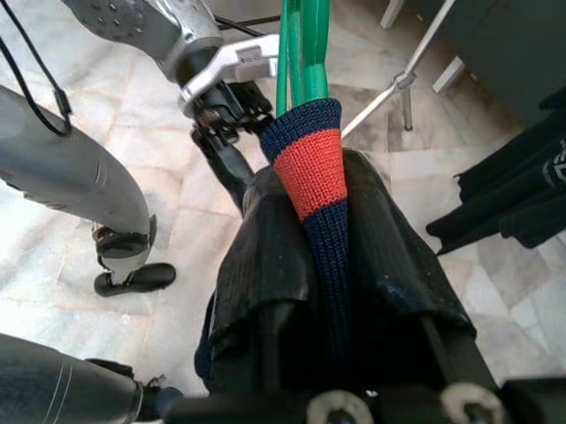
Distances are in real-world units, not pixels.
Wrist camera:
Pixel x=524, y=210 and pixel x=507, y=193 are 8.2cm apart.
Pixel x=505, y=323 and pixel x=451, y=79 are 85.9cm apart.
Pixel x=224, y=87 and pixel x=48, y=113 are 22.1cm apart.
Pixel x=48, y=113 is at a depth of 36.1cm.
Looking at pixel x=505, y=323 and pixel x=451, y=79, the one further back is pixel x=451, y=79.
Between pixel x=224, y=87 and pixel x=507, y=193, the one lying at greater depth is pixel x=507, y=193.
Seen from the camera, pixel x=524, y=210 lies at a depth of 75.6cm.
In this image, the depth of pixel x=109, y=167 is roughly 43.2cm.
